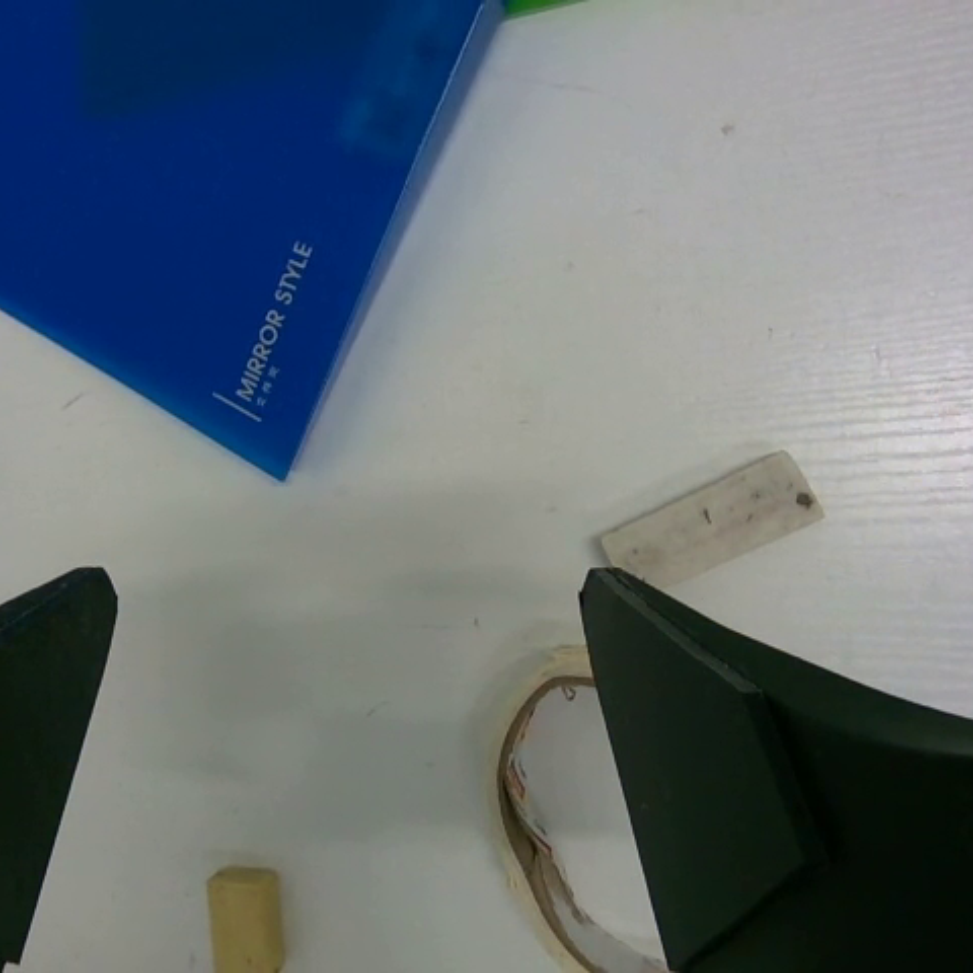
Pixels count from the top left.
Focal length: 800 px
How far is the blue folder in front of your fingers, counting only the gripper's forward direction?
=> Approx. 17.6 centimetres.
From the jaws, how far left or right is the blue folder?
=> 6.5 centimetres left.
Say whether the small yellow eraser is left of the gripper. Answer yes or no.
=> Yes.
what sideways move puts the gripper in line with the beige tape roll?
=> 6.5 centimetres right.
